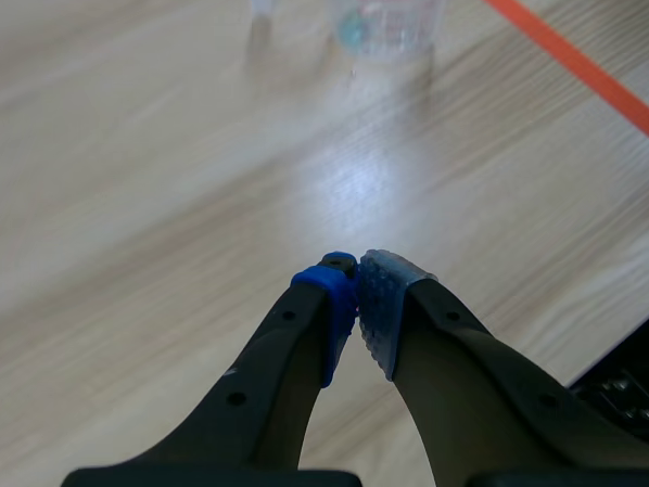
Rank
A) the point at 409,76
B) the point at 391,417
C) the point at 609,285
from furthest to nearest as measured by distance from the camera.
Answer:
the point at 409,76 → the point at 609,285 → the point at 391,417

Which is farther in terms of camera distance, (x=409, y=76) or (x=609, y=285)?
(x=409, y=76)

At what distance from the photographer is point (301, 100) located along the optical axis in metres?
0.287

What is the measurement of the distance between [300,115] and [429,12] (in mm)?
133

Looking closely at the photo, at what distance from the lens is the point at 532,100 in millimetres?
285

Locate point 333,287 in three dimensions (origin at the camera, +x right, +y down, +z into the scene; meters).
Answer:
(0.002, 0.011, 0.104)

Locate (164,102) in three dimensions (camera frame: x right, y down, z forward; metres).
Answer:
(-0.108, -0.095, 0.288)

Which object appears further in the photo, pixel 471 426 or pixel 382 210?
pixel 382 210

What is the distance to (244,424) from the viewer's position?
62mm

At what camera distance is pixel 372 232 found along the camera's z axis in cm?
24.9

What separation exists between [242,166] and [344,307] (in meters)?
0.177

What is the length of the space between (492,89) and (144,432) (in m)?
0.295

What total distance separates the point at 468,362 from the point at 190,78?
11.16 inches

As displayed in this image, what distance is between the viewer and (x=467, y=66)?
29.7cm

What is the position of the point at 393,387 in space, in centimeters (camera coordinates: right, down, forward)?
(3.5, 7.4, 21.5)

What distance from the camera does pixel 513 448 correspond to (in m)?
0.064

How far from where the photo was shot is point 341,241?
24.7 centimetres

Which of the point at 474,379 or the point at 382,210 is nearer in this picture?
the point at 474,379

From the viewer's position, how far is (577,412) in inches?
2.47

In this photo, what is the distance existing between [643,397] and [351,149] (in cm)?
34.1

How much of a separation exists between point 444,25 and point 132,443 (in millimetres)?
333

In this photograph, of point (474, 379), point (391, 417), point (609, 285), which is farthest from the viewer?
point (609, 285)

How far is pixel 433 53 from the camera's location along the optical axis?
0.302m
